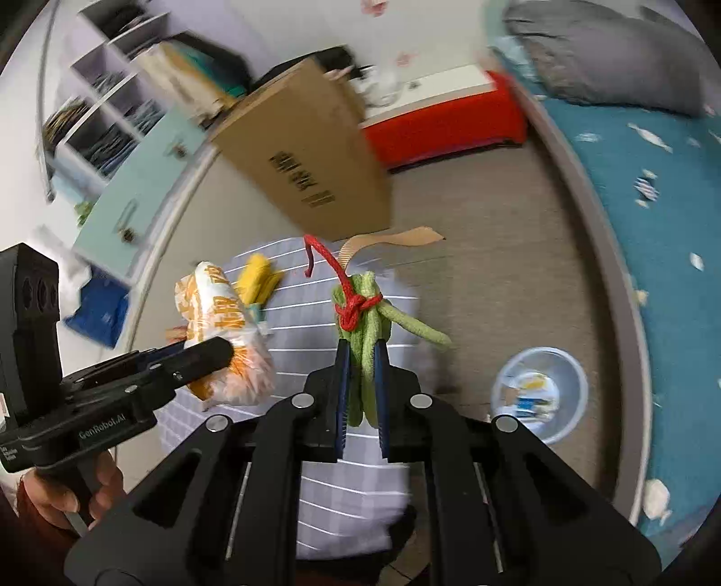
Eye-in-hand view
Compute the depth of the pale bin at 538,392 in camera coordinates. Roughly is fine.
Around 0.69 m.
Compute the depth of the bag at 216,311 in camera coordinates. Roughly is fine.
Around 0.15 m.
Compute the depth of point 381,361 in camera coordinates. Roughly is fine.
Around 0.10 m.
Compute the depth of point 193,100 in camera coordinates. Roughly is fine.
Around 0.85 m.
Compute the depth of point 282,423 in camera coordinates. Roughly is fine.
Around 0.07 m.
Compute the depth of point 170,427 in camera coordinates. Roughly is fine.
Around 0.42 m.
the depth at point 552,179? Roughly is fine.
Depth: 1.01 m.
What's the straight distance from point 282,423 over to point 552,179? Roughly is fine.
Roughly 1.39 m.
